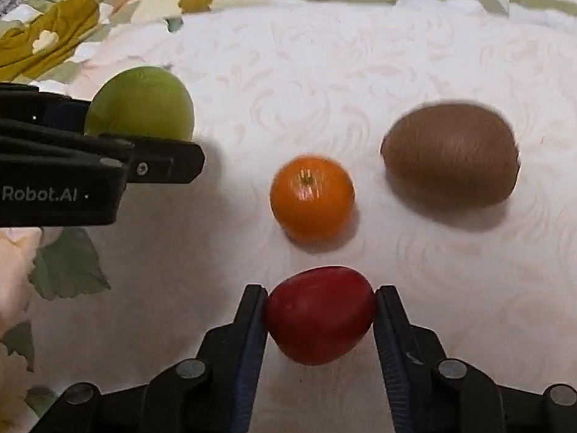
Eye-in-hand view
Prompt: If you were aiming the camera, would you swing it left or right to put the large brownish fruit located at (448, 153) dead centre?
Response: Right

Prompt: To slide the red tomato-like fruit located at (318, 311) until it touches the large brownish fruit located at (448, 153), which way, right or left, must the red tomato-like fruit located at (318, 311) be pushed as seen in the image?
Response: Right

